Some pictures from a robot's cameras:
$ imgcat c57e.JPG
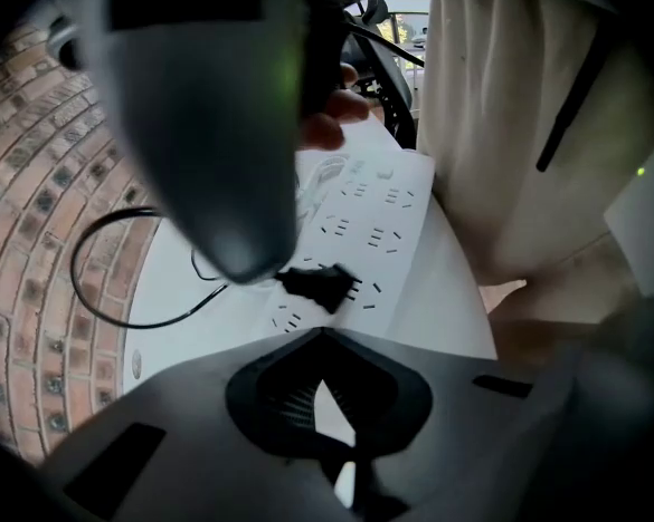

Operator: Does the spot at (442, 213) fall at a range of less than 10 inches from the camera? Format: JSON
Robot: {"value": true}
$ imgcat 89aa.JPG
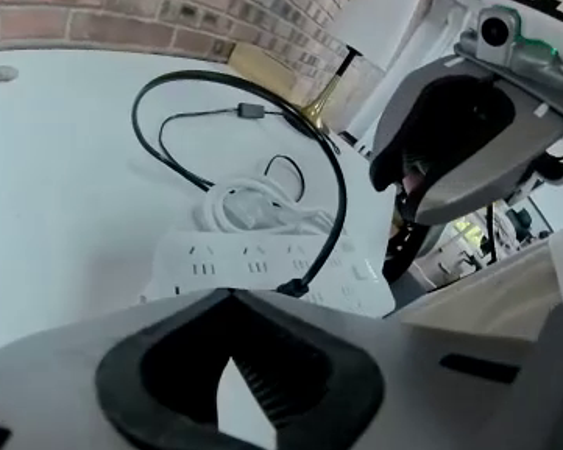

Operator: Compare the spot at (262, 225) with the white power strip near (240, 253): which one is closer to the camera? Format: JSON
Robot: {"value": "white power strip near (240, 253)"}
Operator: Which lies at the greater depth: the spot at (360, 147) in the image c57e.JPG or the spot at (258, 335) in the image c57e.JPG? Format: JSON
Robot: {"value": "spot at (360, 147) in the image c57e.JPG"}
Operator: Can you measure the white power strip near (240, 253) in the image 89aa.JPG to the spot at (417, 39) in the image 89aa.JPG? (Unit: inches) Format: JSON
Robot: {"value_in": 157.7}
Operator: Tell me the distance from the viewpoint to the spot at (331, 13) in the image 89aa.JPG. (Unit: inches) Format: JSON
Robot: {"value_in": 30.2}
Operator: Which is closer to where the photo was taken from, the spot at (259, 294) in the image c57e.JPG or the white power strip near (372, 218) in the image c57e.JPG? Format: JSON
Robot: {"value": "white power strip near (372, 218) in the image c57e.JPG"}
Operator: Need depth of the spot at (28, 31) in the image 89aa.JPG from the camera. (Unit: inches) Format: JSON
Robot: {"value_in": 5.8}
